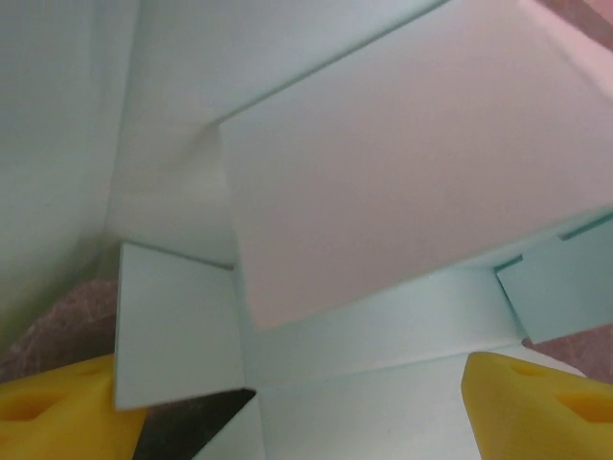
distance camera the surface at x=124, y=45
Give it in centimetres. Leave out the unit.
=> 5.5
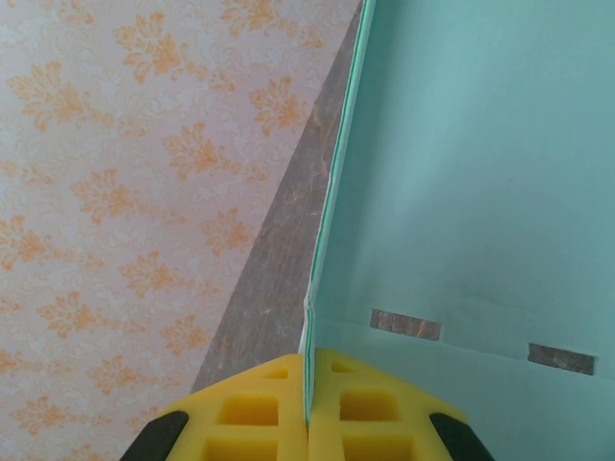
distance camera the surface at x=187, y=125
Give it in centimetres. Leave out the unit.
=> 36.0
